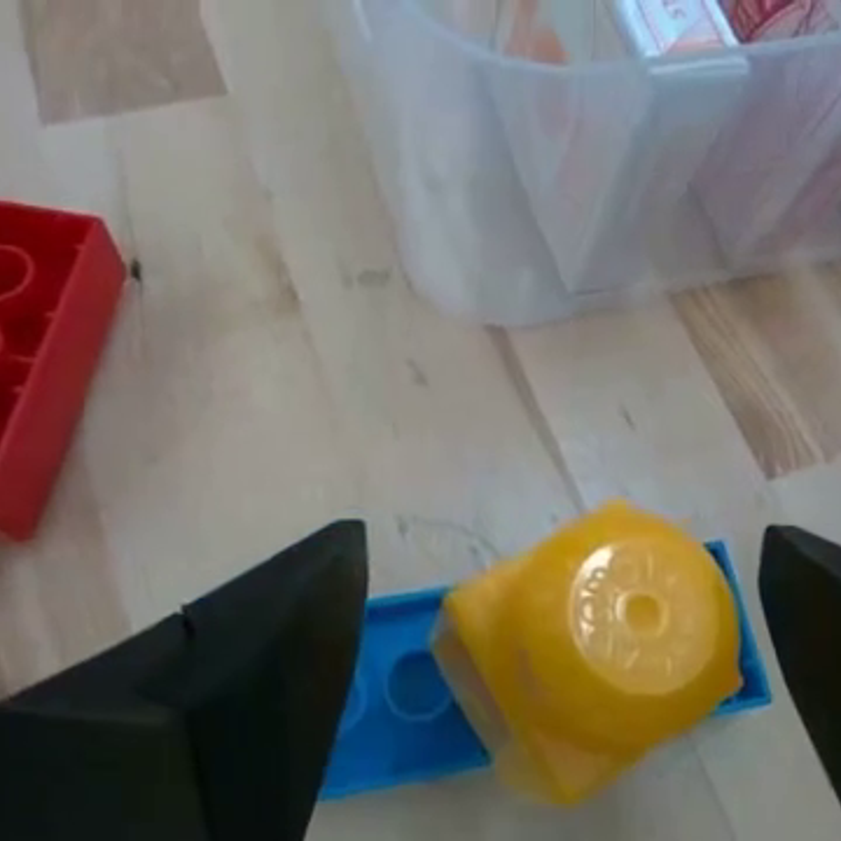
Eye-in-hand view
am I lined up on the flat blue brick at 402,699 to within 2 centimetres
No
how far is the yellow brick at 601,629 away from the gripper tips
2.3 centimetres
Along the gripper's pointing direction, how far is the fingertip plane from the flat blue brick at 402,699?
1.7 centimetres
